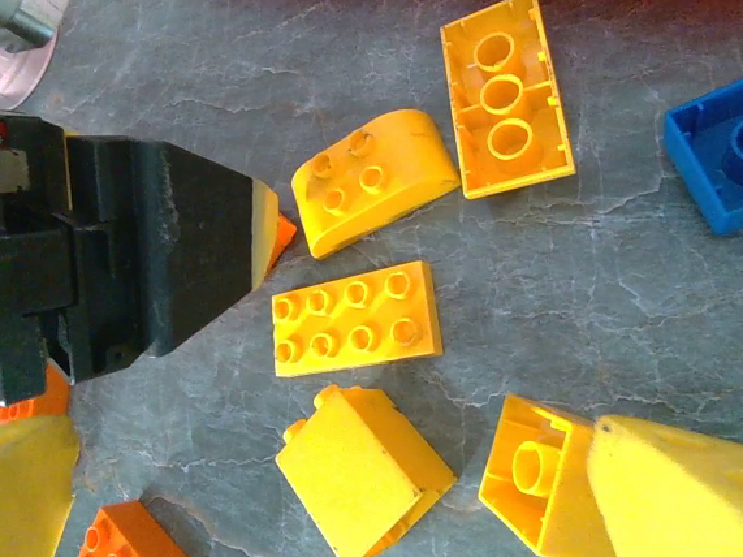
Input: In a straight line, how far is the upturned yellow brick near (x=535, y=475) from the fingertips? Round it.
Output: The upturned yellow brick near (x=535, y=475) is 3 inches away.
